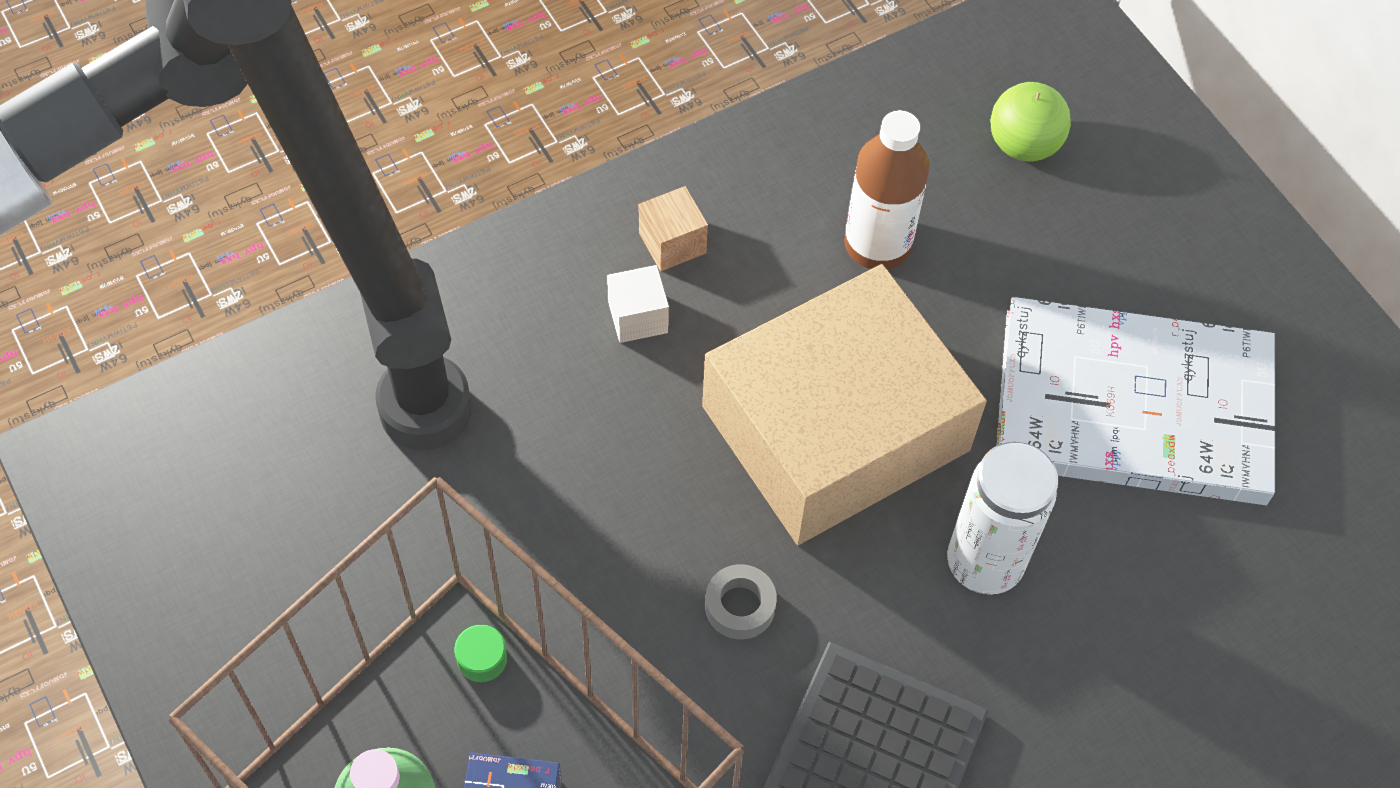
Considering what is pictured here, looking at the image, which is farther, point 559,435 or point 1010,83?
point 1010,83

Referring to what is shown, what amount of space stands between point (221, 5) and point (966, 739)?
2.467 ft

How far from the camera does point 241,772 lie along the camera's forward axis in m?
1.37

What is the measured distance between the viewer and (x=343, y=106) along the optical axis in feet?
9.32

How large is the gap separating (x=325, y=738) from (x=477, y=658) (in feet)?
0.41

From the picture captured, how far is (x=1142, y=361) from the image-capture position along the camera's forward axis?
60.64 inches

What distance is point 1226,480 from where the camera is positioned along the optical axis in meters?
1.49

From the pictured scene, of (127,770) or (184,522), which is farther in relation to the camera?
(127,770)

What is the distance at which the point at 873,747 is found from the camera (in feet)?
4.54

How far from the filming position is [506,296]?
1.58 m

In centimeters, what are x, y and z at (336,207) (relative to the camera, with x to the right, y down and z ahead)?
(-23.7, -12.2, 122.0)

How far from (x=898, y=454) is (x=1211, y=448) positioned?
0.27 meters

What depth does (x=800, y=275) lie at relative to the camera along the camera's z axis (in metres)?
1.60

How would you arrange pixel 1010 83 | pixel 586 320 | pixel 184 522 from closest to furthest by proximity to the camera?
pixel 184 522
pixel 586 320
pixel 1010 83

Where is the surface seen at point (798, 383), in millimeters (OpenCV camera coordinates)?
(76, -8, 1447)

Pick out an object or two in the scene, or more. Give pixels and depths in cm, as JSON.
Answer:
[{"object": "box", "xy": [841, 402], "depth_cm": 144.0}, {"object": "cube", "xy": [638, 303], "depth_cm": 153.2}]

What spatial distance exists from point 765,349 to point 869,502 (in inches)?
5.87

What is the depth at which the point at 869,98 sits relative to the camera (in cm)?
169.2
